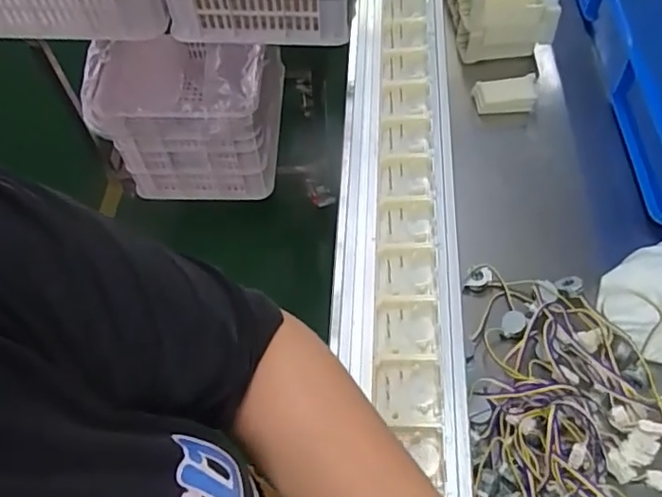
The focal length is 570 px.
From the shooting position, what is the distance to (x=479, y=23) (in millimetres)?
754

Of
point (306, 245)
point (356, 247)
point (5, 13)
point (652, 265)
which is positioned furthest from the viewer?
point (306, 245)

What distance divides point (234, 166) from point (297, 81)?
538 millimetres

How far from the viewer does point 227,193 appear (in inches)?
60.29

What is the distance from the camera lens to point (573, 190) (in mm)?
730

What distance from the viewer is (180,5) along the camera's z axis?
1078 millimetres

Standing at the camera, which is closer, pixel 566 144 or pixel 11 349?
pixel 11 349

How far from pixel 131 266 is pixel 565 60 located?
2.585ft

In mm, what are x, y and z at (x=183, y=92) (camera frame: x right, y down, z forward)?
(-458, -486, 1779)

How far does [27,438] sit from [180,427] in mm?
94

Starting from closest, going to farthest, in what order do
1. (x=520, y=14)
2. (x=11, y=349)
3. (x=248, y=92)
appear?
(x=11, y=349), (x=520, y=14), (x=248, y=92)

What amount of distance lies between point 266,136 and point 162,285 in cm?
118.2

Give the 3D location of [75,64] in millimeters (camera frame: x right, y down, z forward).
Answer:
(-582, -419, 1310)

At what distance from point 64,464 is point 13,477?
0.062ft

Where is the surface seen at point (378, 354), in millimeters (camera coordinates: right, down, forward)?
(38, 83, 444)

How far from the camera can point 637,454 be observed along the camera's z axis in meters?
0.506

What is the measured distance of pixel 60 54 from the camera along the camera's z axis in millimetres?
1279

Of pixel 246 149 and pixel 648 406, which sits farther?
pixel 246 149

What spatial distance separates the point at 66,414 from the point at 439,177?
40.8 centimetres

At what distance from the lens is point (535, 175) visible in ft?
2.474

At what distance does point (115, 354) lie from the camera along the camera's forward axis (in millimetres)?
247

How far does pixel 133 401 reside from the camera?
255mm

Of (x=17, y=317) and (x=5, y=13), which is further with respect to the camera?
(x=5, y=13)
